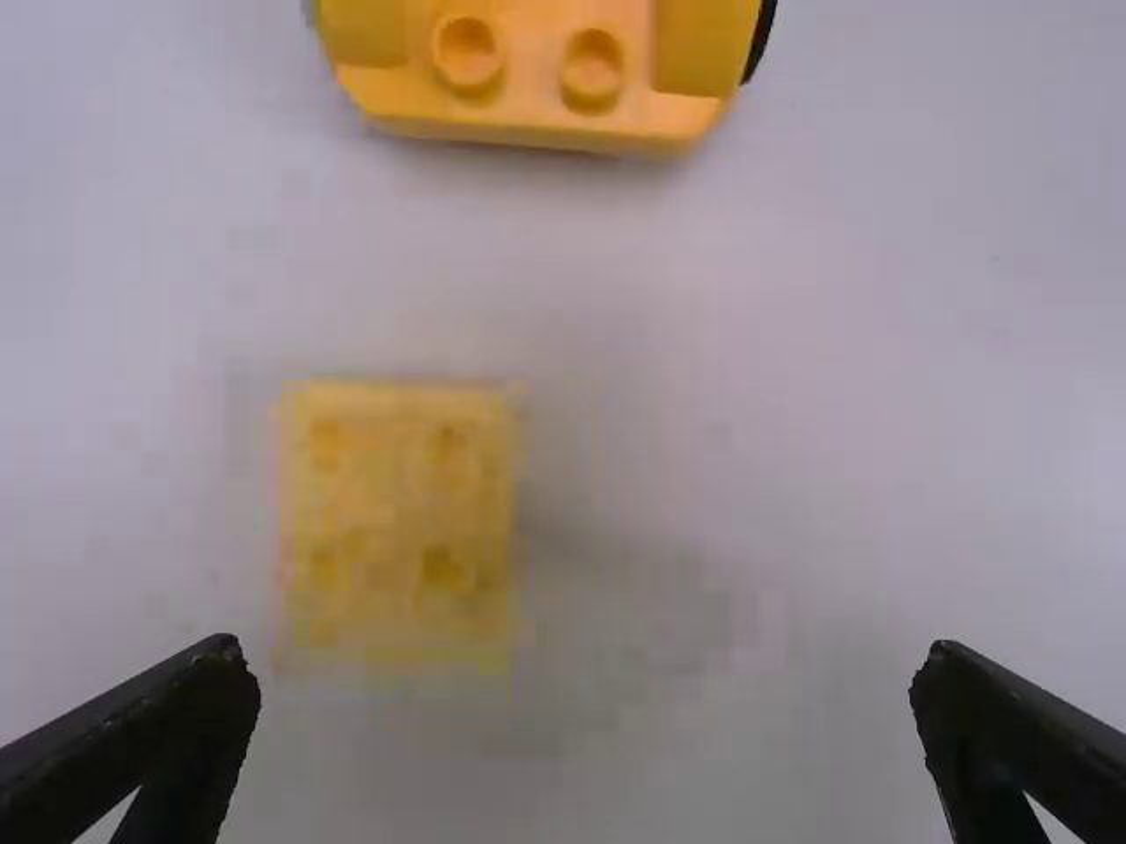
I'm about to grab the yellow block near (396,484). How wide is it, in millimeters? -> 31 mm, roughly.
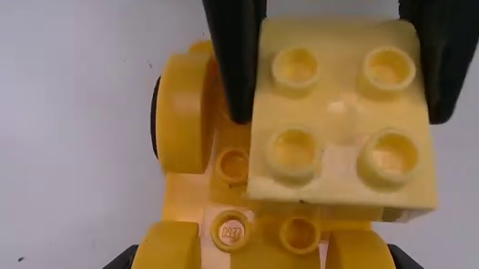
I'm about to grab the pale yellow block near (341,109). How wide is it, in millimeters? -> 32 mm, roughly.
